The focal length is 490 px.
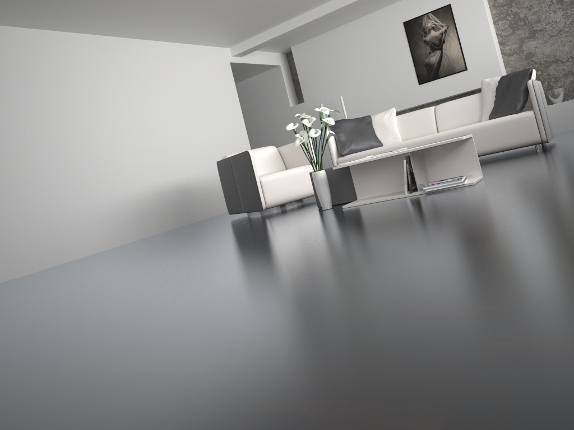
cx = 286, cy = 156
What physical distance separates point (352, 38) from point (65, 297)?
650 cm

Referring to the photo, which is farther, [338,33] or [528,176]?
[338,33]

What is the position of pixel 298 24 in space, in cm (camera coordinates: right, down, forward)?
(17, -189, 713)

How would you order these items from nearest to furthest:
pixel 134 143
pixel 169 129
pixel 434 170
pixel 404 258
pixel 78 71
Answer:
1. pixel 404 258
2. pixel 434 170
3. pixel 78 71
4. pixel 134 143
5. pixel 169 129

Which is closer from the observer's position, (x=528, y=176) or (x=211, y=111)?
(x=528, y=176)

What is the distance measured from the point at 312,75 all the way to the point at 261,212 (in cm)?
414

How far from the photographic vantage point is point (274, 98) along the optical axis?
30.0 ft

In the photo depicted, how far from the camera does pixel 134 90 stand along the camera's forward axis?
244 inches

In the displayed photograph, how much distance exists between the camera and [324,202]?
3888mm

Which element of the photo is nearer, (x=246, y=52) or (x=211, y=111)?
(x=211, y=111)

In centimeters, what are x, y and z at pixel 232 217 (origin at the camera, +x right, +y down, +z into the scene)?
(-63, 71, 569)

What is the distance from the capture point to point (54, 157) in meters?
5.16

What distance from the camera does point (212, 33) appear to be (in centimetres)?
696

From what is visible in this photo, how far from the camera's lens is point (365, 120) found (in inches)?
235

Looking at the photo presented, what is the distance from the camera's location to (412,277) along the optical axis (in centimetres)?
139

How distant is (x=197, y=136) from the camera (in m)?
6.91

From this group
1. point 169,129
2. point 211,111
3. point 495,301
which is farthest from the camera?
point 211,111

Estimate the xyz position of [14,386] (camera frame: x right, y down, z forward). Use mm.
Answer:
(-704, 598, 1277)

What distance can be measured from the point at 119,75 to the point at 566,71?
5886 mm

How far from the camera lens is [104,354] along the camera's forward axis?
4.51 feet

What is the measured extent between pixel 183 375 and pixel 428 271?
73cm

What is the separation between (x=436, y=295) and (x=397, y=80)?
6899 millimetres

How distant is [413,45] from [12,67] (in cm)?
542
